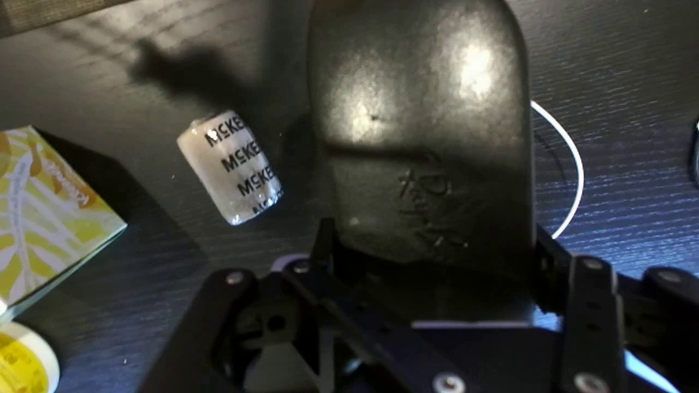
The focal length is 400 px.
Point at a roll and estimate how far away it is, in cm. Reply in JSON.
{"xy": [232, 166], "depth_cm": 29.0}
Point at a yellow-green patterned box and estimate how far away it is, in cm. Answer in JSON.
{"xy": [57, 212], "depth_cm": 29.9}
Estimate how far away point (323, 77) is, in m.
0.131
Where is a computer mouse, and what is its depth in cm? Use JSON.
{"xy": [424, 131], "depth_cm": 12.9}
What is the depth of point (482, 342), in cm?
9.0
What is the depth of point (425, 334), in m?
0.092
